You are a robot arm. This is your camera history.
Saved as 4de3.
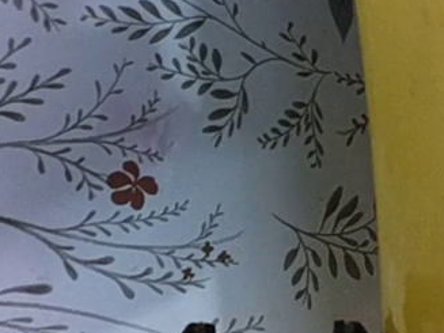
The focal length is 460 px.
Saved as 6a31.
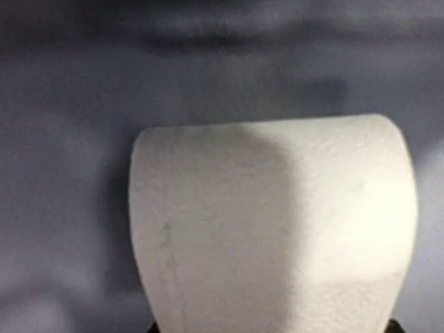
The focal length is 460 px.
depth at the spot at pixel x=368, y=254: 2.6 inches
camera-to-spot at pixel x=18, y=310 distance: 4.9 inches
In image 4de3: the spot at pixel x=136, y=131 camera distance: 5.4 inches
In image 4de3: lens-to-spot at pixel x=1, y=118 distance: 4.7 inches
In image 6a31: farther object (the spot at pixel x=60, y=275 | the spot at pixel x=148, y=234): the spot at pixel x=60, y=275
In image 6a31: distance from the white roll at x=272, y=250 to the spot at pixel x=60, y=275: 3.1 inches
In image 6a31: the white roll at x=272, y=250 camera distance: 2.6 inches
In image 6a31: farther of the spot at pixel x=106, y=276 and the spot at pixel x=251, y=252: the spot at pixel x=106, y=276
